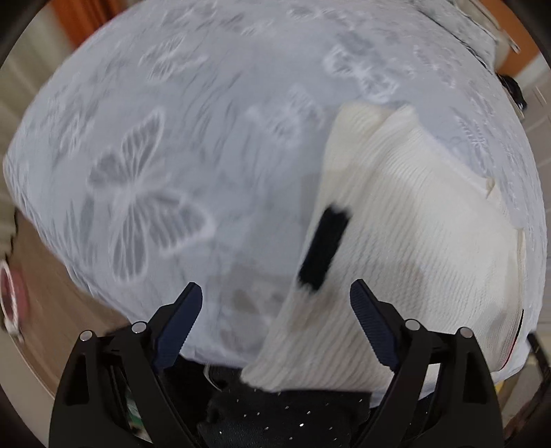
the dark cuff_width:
0.016 metres
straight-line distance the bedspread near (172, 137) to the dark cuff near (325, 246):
0.165 metres
